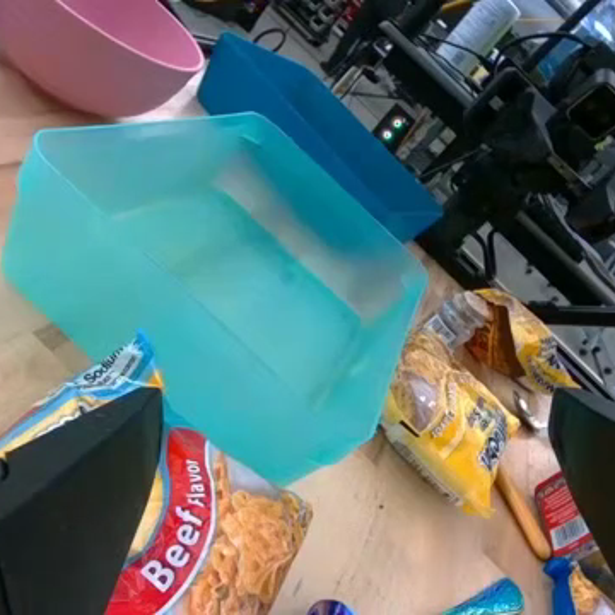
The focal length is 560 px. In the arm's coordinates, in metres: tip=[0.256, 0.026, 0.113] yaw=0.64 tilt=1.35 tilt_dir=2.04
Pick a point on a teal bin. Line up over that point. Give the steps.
Teal bin: at (190, 238)
Spot straight below the gripper: (152, 589)
Error right in the image ≈ -0.014 m (measured in the arm's xy plane; from this camera angle, the point appears right of the landing spot)
Error up in the image ≈ 0.255 m
Image right, in the arm's axes = (cos(yaw), sin(yaw)) = (cos(0.64), sin(0.64)) = (0.802, 0.597)
Image up, in the arm's axes = (-sin(yaw), cos(yaw)) = (-0.597, 0.802)
Move = error right × image right + error up × image up = -0.014 × (0.802, 0.597) + 0.255 × (-0.597, 0.802) = (-0.163, 0.196) m
Target = tip + move = (0.256, 0.026) + (-0.163, 0.196) = (0.093, 0.222) m
Distance to move = √((-0.163)² + 0.196²) = 0.255 m
Lined up before moving (within 0.02 m)? 0.255 ≥ 0.02, so no
